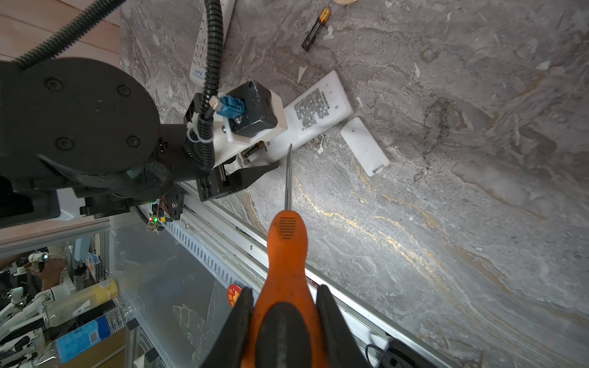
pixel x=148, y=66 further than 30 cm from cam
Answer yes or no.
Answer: yes
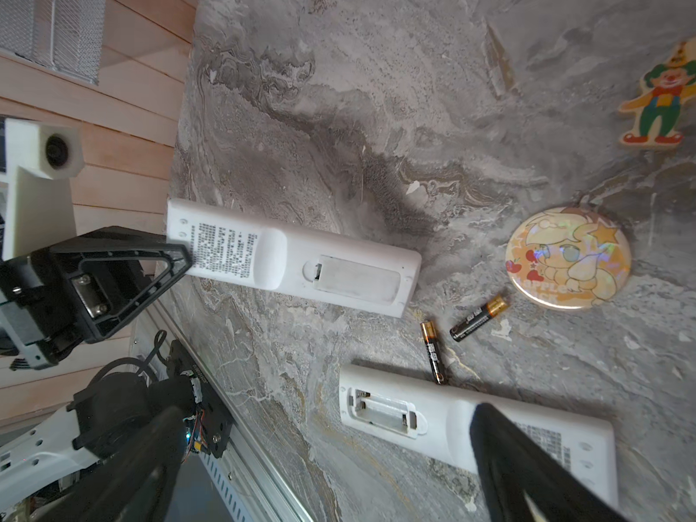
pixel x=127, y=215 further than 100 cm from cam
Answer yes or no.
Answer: no
